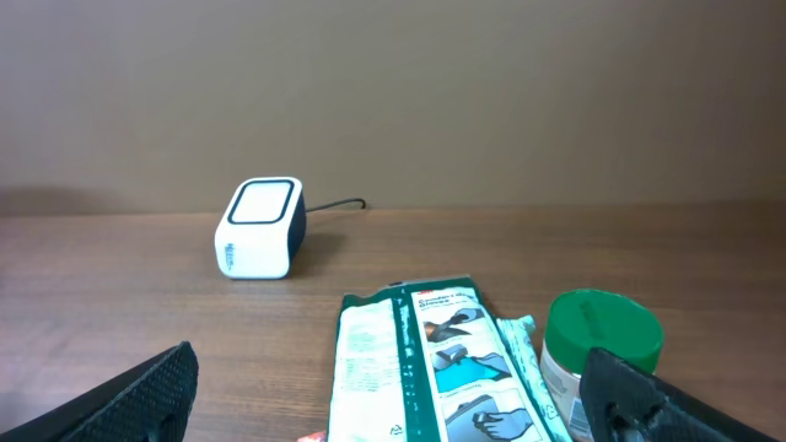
Estimate depth: the white barcode scanner at (260, 232). (in centimeters) 45.7
Can you tell how far the green-lidded jar at (596, 318) is from the camera (centimeters)? 25.5
Let's figure out how wide the white barcode scanner at (260, 232) is. (in centimeters) 10.3
